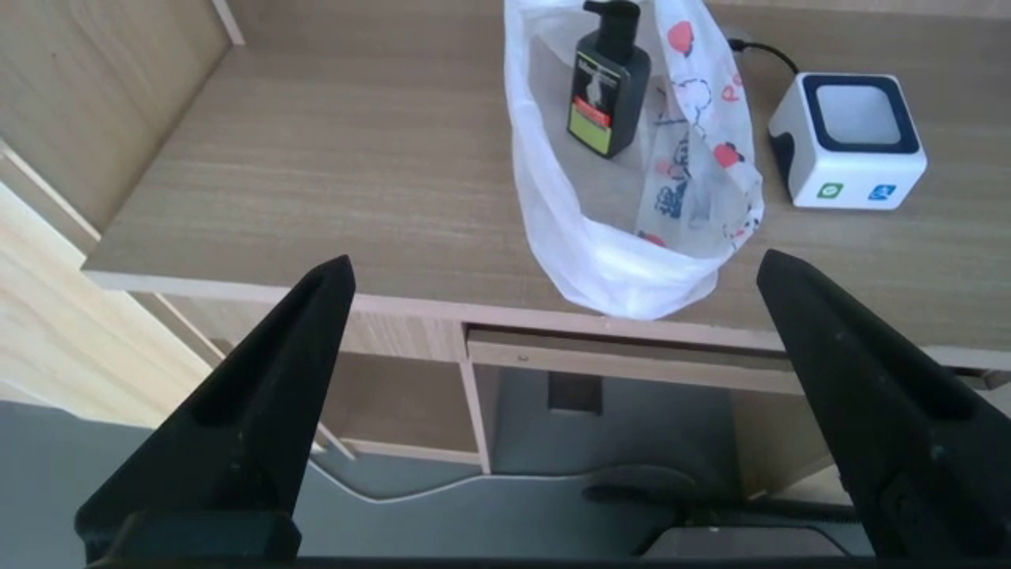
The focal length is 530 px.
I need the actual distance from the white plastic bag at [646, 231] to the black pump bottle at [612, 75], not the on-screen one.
Roughly 136 mm.
